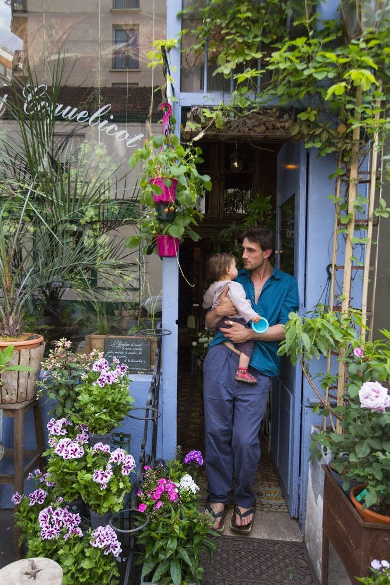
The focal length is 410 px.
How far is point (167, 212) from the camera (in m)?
2.639
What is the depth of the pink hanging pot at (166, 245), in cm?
279.9
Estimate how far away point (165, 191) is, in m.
2.531
